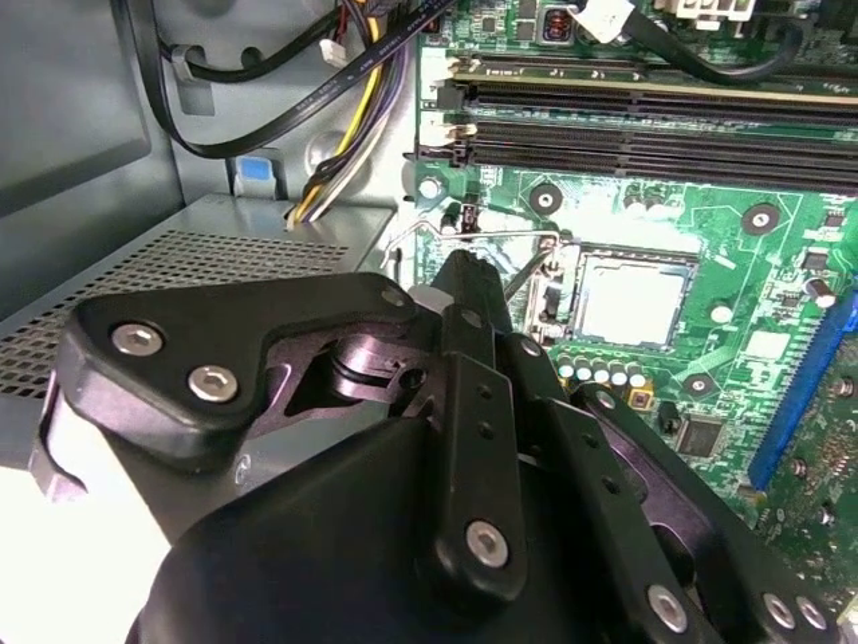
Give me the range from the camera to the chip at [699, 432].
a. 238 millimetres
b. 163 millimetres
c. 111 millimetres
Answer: a. 238 millimetres
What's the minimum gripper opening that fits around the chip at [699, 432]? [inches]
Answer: 0.6 inches
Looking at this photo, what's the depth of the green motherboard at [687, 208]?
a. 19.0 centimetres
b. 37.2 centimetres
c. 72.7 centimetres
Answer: a. 19.0 centimetres
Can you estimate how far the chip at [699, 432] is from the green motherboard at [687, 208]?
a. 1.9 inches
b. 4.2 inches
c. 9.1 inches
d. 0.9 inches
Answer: b. 4.2 inches
